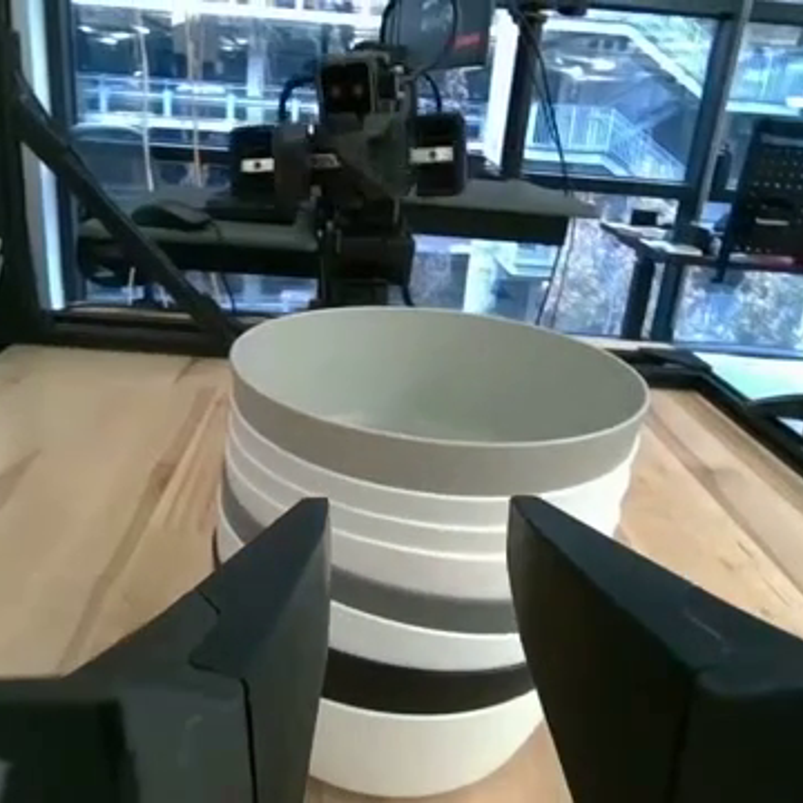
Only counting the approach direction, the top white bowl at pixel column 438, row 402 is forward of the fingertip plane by 22.5 centimeters.
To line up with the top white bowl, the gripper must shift right.
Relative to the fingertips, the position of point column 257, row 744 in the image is lower.
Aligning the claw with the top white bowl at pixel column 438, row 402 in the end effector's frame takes 2.7 centimeters right and 6.4 centimeters down.
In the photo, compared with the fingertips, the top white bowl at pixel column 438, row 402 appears higher.
